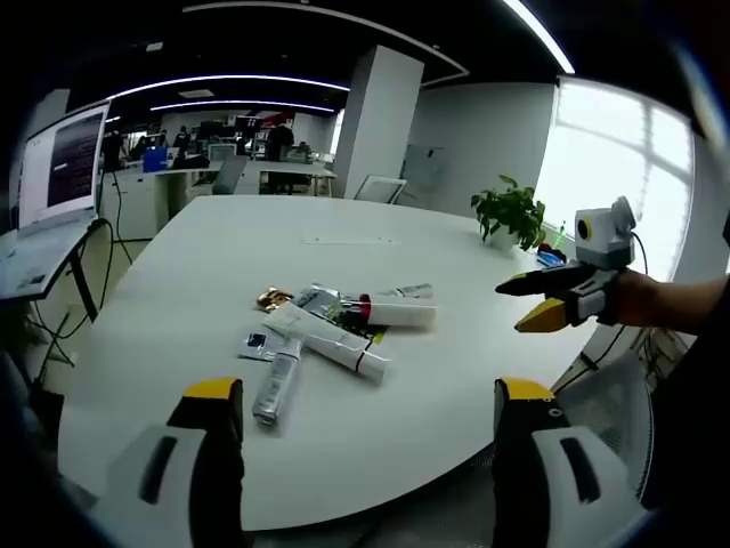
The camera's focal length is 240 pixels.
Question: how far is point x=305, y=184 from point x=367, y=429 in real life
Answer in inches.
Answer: 140.6in.

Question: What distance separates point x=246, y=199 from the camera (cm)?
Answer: 93.6cm.

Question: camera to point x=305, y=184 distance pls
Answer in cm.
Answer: 332.1cm.

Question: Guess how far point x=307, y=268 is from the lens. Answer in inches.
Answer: 19.6in.

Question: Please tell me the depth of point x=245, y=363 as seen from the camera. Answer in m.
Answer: 0.256m.

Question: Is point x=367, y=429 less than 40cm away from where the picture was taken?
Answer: Yes.

